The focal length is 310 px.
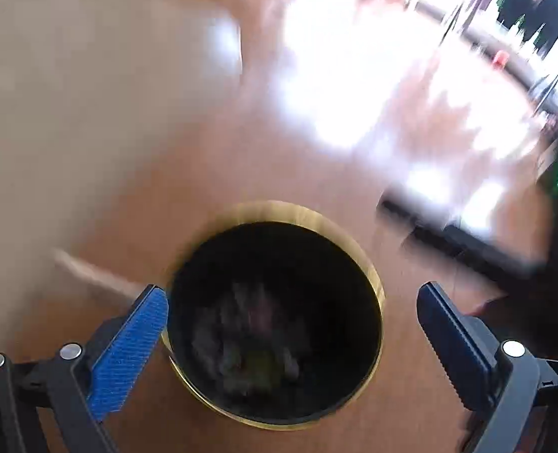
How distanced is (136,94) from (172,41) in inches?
2.87

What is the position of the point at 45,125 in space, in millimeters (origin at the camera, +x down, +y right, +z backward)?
(-54, -134, -132)

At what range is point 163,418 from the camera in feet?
1.400

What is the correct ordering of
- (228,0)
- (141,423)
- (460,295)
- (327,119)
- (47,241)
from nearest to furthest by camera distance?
(47,241) < (141,423) < (460,295) < (327,119) < (228,0)

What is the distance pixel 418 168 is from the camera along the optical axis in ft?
3.024

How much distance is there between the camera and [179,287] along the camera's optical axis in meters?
0.319

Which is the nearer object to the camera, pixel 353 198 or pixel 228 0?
pixel 353 198

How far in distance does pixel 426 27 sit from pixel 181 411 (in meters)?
2.918

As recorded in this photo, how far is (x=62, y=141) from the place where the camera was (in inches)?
5.16

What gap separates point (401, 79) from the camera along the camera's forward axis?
124.3 centimetres

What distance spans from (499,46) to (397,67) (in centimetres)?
182.8

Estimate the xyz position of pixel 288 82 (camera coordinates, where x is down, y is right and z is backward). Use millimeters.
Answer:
(-490, 30, -971)

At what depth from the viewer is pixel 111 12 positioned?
203 millimetres

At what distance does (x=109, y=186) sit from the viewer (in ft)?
0.428

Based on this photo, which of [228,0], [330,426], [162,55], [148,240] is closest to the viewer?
[162,55]

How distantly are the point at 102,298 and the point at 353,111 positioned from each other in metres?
0.944

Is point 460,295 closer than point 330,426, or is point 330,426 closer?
point 330,426

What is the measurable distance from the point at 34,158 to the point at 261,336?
40.9 centimetres

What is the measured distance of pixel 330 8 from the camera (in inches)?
60.34

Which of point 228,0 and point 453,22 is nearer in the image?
point 228,0

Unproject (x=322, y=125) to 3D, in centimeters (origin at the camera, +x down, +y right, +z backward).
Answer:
(-30.4, 13.1, -89.6)

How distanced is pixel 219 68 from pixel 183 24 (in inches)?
3.02

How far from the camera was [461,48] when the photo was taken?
2033 mm
